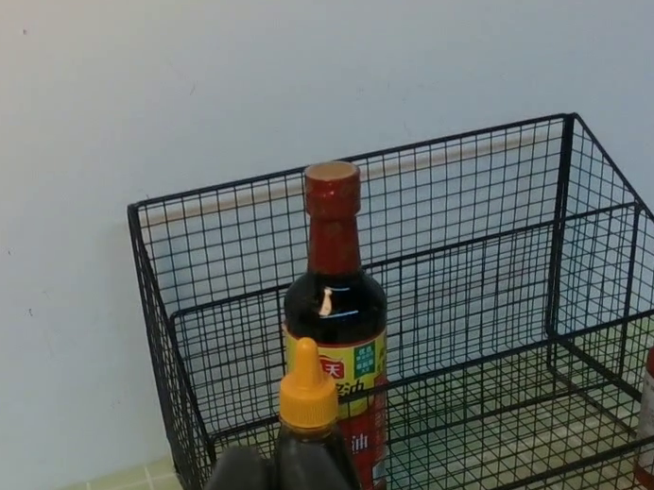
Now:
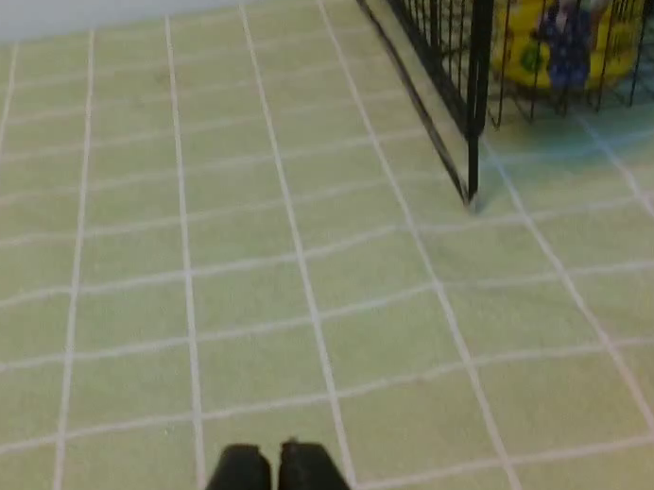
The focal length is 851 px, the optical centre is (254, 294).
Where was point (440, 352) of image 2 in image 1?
out of view
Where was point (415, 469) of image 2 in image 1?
out of view
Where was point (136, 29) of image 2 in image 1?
out of view
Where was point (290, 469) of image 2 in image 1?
on the gripper
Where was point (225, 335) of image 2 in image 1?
out of view
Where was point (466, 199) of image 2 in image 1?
out of view
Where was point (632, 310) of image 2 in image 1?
out of view
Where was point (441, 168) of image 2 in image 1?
out of view
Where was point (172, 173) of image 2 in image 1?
out of view
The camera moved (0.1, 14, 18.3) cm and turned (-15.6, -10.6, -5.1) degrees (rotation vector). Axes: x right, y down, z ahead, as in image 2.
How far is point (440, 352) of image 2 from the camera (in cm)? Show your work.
In image 1: out of view, so can't triangulate
Estimated depth ≈ 30.6 cm
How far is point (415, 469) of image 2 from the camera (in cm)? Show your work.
In image 1: out of view, so can't triangulate
Estimated depth ≈ 27.0 cm
